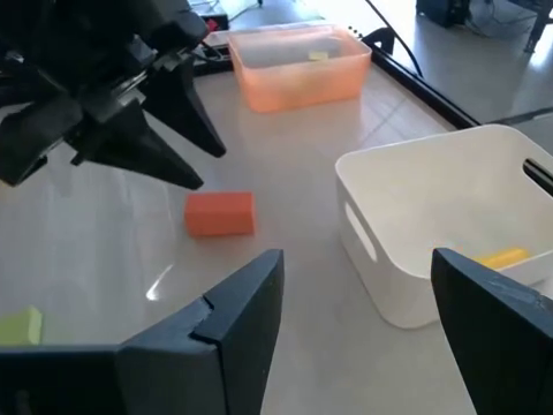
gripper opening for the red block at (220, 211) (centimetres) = 3.9
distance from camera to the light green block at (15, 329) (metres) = 0.264
